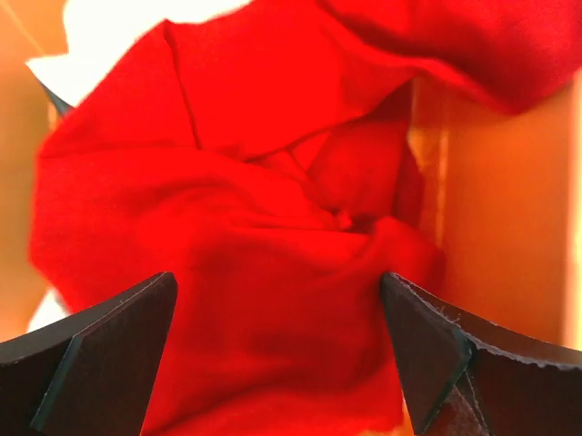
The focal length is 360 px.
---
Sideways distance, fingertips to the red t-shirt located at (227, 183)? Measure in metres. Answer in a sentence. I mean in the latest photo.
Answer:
The arm's lateral step to align the jaws with the red t-shirt located at (227, 183) is 0.022 m to the left.
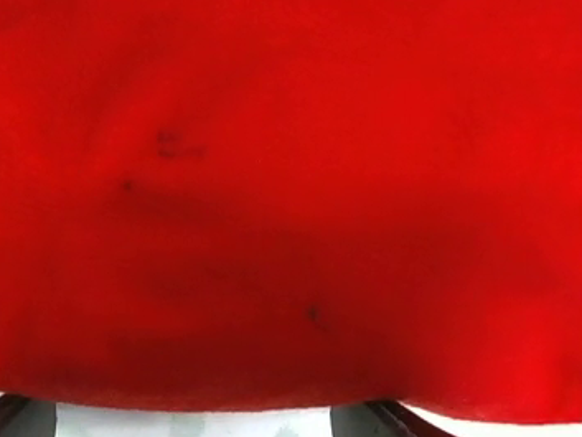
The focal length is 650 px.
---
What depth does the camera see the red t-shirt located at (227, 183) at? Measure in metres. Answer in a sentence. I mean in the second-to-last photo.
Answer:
The distance between the lens and the red t-shirt located at (227, 183) is 0.159 m.
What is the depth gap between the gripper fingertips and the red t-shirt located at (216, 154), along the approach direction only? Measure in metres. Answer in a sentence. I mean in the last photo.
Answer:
The red t-shirt located at (216, 154) lies ahead of the gripper tips, along the gripper axis, by 0.014 m.
